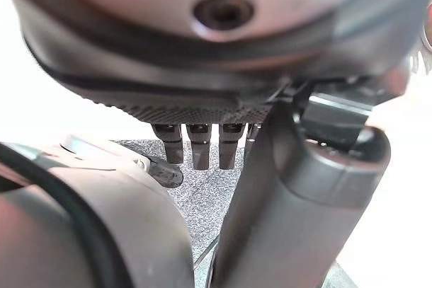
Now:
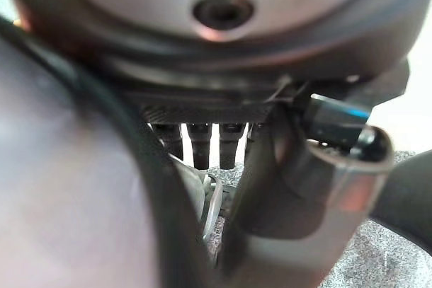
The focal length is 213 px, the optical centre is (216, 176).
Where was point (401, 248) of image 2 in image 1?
hidden
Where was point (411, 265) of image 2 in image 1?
hidden
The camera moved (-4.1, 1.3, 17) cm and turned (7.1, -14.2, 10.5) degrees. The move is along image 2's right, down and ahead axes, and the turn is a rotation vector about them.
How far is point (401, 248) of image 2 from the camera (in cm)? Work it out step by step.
Same point in image 1: hidden, so can't triangulate
Depth by eye ≈ 49.7 cm
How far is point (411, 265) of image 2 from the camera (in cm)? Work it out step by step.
Same point in image 1: hidden, so can't triangulate
Depth by eye ≈ 49.8 cm
